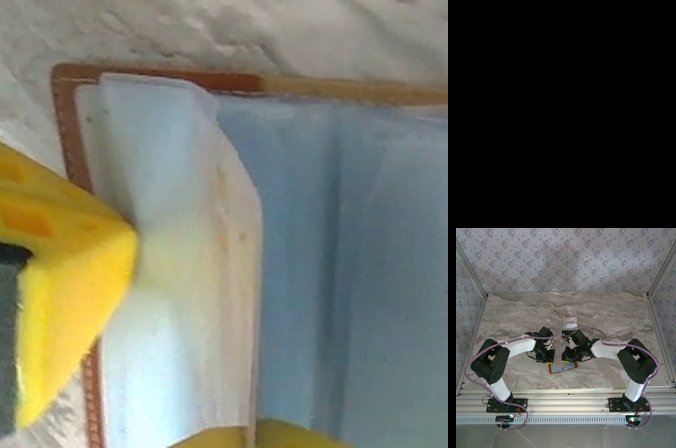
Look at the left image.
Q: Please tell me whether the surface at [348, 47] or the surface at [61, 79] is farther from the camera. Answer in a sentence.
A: Of the surface at [348, 47] and the surface at [61, 79], the camera is farther from the surface at [61, 79].
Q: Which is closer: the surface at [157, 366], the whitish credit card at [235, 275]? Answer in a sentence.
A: Measured from the camera, the closer of the surface at [157, 366] and the whitish credit card at [235, 275] is the whitish credit card at [235, 275].
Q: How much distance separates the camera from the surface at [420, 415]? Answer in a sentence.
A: The z-distance from the camera to the surface at [420, 415] is 10.7 centimetres.
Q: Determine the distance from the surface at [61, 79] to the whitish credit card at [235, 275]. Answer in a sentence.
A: The distance from the surface at [61, 79] to the whitish credit card at [235, 275] is 6.5 centimetres.
